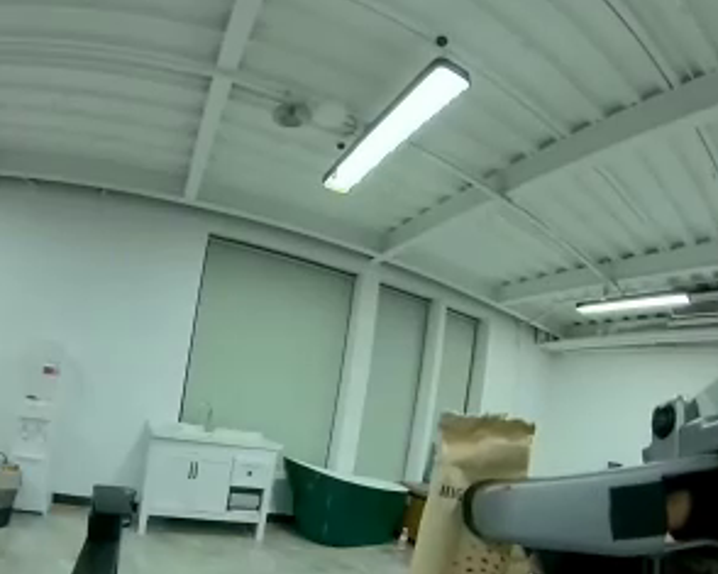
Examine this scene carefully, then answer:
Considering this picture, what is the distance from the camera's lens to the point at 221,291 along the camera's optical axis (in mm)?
3586

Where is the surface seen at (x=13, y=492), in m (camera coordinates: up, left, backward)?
(-1.262, 2.370, -1.546)

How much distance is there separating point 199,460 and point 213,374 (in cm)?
101.8

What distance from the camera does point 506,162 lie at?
304.1 centimetres

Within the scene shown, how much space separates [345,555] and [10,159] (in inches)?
186.48

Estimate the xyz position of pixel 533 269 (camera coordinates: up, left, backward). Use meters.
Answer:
(0.279, -2.090, -4.647)

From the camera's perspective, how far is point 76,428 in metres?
2.442

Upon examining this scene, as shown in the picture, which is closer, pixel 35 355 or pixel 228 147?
pixel 35 355

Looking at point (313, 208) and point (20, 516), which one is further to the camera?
point (313, 208)

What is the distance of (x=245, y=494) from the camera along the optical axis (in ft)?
8.495

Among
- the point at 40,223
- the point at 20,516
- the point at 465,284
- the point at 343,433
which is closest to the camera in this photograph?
the point at 20,516

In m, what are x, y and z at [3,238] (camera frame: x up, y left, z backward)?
(0.736, 3.114, -2.544)

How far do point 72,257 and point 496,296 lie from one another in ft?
16.408

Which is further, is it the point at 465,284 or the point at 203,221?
the point at 465,284

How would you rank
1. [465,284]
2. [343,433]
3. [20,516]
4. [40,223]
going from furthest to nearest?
[465,284] > [343,433] > [40,223] > [20,516]

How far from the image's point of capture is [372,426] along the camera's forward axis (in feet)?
13.654

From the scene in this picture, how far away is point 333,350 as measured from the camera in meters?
4.113

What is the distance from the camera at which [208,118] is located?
242.4 centimetres

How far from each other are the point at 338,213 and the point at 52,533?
390.0cm

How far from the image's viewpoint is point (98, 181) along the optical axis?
293.6 cm

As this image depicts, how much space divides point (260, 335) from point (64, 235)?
2.154 meters

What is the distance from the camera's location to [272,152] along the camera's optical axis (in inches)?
122.66

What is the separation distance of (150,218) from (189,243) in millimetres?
454
